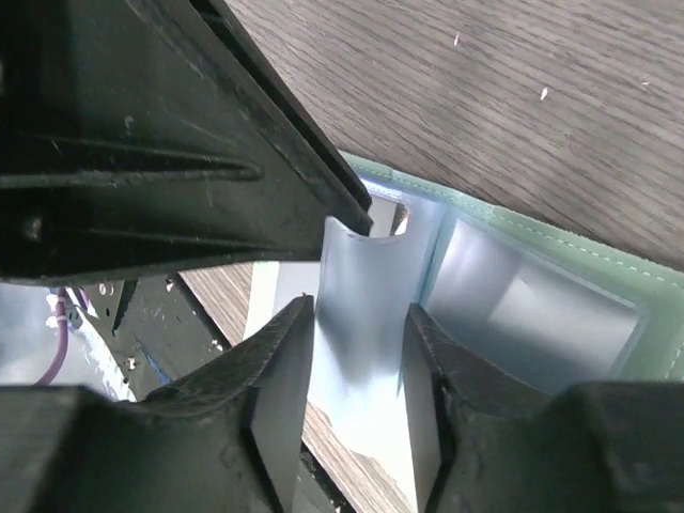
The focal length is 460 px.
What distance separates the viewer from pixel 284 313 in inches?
5.11

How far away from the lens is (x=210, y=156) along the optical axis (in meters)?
0.096

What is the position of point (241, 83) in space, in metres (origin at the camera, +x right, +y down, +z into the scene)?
(-0.018, -0.032, 0.086)

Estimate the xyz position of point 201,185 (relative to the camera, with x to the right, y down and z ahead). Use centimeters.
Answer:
(-3.0, -1.5, 10.0)

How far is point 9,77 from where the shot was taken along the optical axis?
81 millimetres

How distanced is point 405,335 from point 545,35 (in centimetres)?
9.3

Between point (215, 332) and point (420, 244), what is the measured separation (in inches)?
6.10

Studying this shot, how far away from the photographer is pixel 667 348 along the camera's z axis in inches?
4.35

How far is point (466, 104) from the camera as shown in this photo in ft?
0.471

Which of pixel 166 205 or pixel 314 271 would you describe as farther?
pixel 314 271

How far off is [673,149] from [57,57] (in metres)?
0.133

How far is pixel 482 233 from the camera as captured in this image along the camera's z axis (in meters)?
0.138

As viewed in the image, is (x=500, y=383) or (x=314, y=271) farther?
(x=314, y=271)

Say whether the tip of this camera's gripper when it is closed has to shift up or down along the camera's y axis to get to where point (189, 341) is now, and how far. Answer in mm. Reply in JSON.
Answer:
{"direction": "down", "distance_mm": 32}

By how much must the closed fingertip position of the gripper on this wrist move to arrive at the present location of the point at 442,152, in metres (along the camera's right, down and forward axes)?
(0.030, -0.052, 0.001)

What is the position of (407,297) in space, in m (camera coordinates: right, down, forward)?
(0.020, 0.012, 0.138)

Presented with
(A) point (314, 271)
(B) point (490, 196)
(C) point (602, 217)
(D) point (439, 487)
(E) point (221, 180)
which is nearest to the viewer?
(D) point (439, 487)

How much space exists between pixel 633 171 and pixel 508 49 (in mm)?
50

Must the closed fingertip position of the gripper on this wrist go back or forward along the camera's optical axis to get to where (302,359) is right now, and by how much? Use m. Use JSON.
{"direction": "back", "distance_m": 0.019}

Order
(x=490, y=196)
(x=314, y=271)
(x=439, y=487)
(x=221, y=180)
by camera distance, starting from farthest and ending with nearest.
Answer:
(x=314, y=271), (x=490, y=196), (x=221, y=180), (x=439, y=487)

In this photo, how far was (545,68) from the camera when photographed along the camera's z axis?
12.7 cm

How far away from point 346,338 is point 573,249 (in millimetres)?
68

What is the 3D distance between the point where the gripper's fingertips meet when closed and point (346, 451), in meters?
0.079

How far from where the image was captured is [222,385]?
3.18 inches

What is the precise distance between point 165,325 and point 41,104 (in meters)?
0.222

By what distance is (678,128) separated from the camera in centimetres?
10.7

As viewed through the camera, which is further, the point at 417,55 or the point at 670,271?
the point at 417,55
